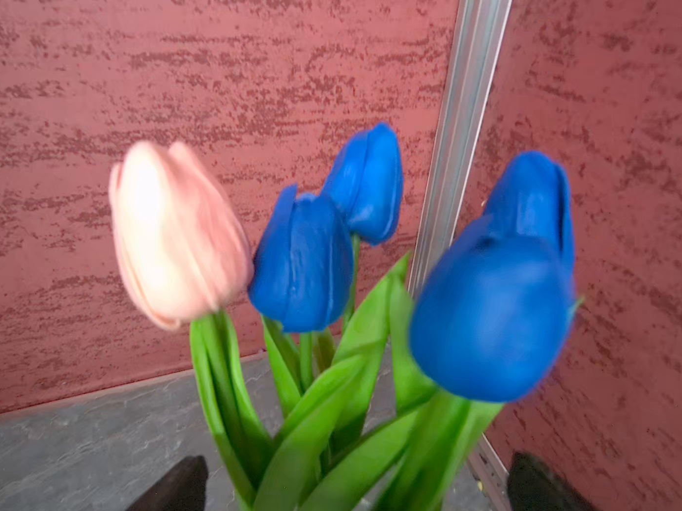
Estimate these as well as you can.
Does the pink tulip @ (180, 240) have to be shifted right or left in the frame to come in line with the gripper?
Right
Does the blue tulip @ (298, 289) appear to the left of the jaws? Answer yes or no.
Yes
